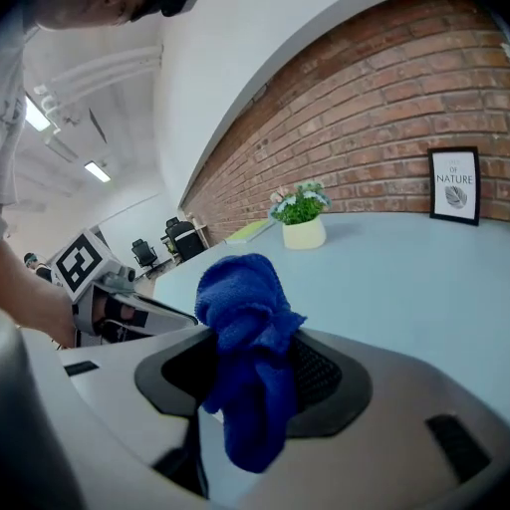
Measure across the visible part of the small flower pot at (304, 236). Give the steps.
True span ≈ 12.1 cm
Edge pixels: (284, 239), (325, 230)
Apparent span = sqrt((325 - 284)^2 + (239 - 230)^2) = 42 px
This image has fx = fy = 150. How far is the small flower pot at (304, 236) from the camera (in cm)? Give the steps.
Distance = focal length * true span / apparent span = 150 * 12.1 / 42 = 43.2 cm
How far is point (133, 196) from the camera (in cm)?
368.9
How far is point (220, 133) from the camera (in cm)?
86.8
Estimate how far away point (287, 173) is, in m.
0.726
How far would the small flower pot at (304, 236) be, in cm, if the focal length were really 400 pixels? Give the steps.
Distance = focal length * true span / apparent span = 400 * 12.1 / 42 = 115.2 cm
